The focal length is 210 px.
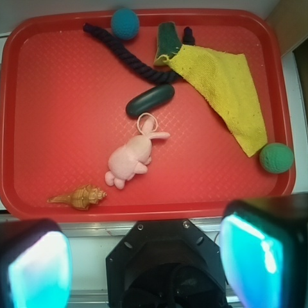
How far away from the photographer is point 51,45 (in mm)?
332

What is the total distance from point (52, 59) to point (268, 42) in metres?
0.350

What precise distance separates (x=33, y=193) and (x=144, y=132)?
0.190m

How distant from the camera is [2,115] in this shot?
300 millimetres

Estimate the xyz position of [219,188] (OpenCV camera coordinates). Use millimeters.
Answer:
(96, 51, 311)

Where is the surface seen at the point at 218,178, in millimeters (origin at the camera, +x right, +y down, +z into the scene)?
(95, 36, 314)

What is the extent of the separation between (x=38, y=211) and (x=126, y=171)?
0.142 metres

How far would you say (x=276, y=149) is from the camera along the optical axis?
0.964 feet

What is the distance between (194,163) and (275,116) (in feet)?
0.478

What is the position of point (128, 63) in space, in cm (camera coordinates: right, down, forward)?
(-4.0, -14.0, 32.3)

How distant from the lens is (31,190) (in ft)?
1.004

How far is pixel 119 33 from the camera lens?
31.7 centimetres

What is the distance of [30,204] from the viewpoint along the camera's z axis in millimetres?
303

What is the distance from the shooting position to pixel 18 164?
309 mm

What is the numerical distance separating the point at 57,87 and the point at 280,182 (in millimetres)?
369

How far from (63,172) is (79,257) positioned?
0.129 metres

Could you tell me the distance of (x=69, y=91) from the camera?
325mm

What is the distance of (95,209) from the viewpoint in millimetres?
298
